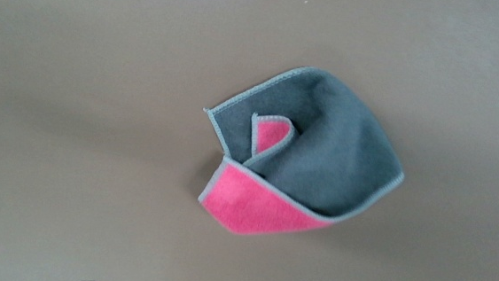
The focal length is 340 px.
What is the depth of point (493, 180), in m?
0.332
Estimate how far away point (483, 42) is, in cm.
28.8
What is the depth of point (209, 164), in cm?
35.9
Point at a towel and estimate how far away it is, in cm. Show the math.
Location: (308, 160)
Endpoints: (199, 199), (375, 118)
Size in the image = √((375 − 199)² + (199 − 118)²) = 194 px
Actual size ≈ 18.3 cm
Depth = focal length × actual size / size in the image = 340 × 18.3 / 194 = 32.1 cm
